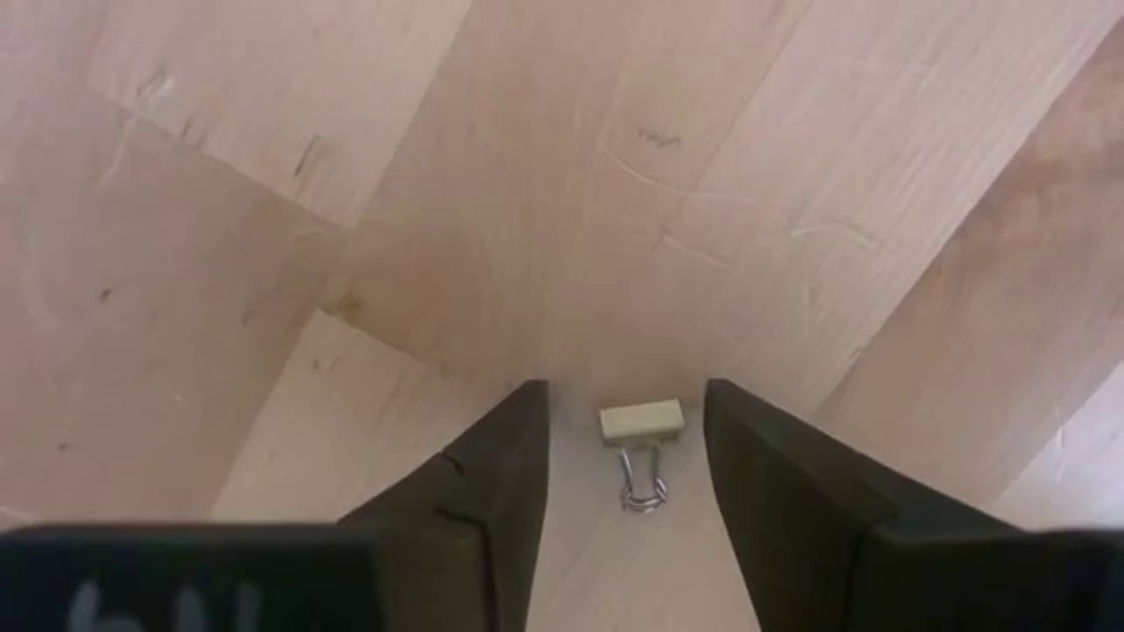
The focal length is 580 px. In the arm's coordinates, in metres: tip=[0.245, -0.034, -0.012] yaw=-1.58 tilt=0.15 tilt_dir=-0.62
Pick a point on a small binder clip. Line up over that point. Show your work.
Small binder clip: at (641, 445)
Spot straight below the gripper: (618, 414)
Offset right in the picture: about 0.004 m
Offset up in the picture: about -0.006 m
Picture right, in the arm's axes = (cos(yaw), sin(yaw)) = (cos(-1.58), sin(-1.58)) = (-0.009, -1.000)
Picture up, in the arm's axes = (-sin(yaw), cos(yaw)) = (1.000, -0.009)
Move = offset right * picture right + offset up * picture up = 0.004 * (-0.009, -1.000) + (-0.006) * (1.000, -0.009) = (-0.006, -0.004) m
Goal = tip + move = (0.245, -0.034) + (-0.006, -0.004) = (0.239, -0.038) m
Length of the move = sqrt((-0.006)^2 + (-0.004)^2) = 0.007 m
Lined up already (within 0.02 m)? 0.007 < 0.02, so yes
